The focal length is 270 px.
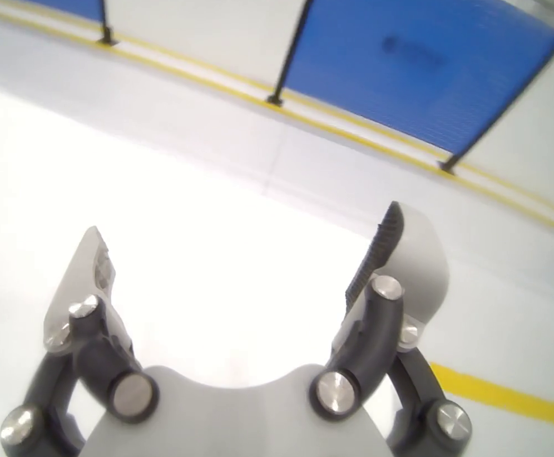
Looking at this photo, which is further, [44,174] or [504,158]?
[504,158]

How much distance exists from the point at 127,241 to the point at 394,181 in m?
1.77

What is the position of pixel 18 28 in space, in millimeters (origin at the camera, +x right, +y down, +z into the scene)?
(-2044, -1586, 1667)

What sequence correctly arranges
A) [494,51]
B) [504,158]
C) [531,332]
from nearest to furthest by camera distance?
1. [531,332]
2. [494,51]
3. [504,158]

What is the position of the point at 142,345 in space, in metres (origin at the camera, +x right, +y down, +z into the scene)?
(-0.151, 0.132, 0.288)

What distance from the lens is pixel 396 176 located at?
1.85 m

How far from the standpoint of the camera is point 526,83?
1.68 metres

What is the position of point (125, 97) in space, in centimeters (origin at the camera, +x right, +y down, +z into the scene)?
(-96.5, -84.0, 154.8)

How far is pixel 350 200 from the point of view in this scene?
1.58m

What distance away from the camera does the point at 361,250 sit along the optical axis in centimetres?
48.3

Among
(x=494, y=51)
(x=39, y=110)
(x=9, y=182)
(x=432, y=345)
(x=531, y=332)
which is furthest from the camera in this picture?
(x=494, y=51)

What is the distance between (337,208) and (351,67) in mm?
1038

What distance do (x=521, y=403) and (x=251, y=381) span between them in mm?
1427

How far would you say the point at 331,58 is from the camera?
5.813 feet

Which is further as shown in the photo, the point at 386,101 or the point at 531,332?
the point at 386,101

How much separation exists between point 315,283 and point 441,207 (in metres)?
1.71

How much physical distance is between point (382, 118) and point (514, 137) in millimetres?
911

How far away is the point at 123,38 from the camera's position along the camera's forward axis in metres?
1.88

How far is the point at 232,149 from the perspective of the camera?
153.8 cm

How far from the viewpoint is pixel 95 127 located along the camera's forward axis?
1.35 meters

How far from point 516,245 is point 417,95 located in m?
1.16

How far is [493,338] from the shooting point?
1305 mm

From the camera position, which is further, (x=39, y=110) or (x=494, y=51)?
(x=494, y=51)
